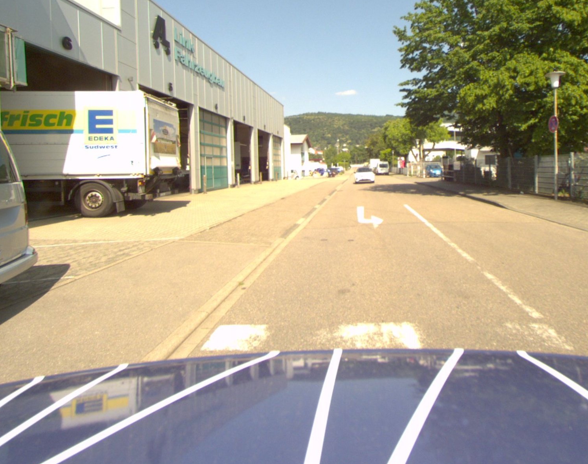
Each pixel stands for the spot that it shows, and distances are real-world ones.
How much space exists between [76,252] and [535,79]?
15069mm

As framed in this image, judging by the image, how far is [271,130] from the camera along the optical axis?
3441 centimetres

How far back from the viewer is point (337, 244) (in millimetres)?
7782

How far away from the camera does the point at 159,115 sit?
11.3 metres

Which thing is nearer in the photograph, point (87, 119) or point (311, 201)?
point (87, 119)

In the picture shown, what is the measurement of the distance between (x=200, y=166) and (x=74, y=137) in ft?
30.8

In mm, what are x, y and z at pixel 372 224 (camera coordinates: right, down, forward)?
(2217, -209, 9858)

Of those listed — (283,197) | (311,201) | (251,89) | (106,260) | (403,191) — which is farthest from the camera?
(251,89)

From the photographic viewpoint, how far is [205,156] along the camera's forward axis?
21.0m

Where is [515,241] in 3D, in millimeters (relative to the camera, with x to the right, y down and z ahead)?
(4634, 217, 7087)

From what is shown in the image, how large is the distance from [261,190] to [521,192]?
15.5m

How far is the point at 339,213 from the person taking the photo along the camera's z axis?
12.6 metres

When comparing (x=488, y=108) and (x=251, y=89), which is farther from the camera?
(x=251, y=89)

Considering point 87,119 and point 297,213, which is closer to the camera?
point 87,119

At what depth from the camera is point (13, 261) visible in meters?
4.35

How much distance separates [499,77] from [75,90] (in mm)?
16350

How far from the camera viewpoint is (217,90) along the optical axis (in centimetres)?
2137

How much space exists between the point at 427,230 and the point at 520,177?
39.9ft

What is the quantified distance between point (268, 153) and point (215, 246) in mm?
35124

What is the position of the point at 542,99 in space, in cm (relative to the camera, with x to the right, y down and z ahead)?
(1020, -532, 1284)

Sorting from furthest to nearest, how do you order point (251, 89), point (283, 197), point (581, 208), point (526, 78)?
1. point (251, 89)
2. point (283, 197)
3. point (526, 78)
4. point (581, 208)

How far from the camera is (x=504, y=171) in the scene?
671 inches

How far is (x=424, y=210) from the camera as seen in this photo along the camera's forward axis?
12.0 metres
